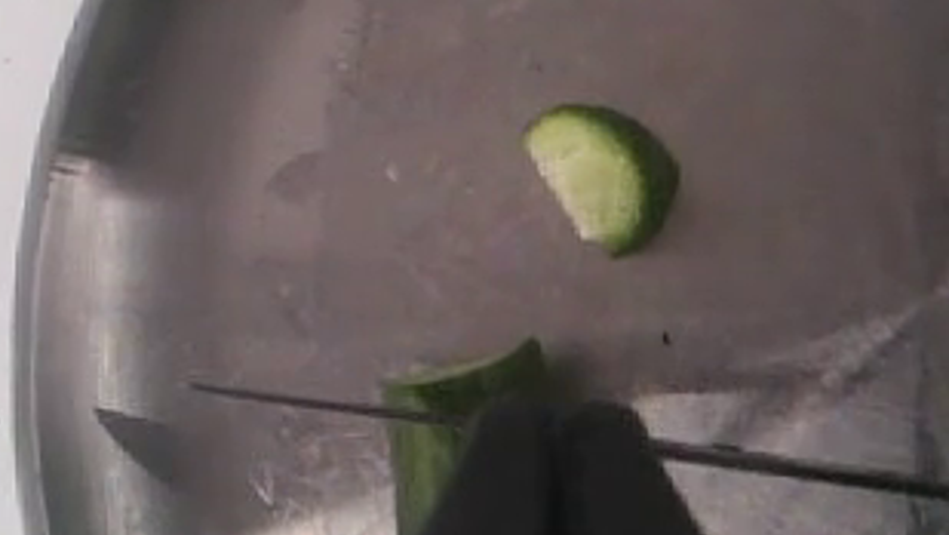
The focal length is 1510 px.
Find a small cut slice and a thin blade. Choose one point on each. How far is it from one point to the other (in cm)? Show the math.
Small cut slice: pixel (603, 179), depth ≈ 21.8 cm
Thin blade: pixel (852, 478), depth ≈ 21.0 cm
Gap in the image plane ≈ 5.3 cm
Depth gap = 21.8 − 21.0 = 0.8 cm
Distance = √(gap in the image plane² + depth gap²) = √(5.3² + 0.8²) = 5.4 cm
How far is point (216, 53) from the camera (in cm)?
23.4
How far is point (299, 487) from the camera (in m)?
0.225
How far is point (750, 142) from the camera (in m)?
0.220
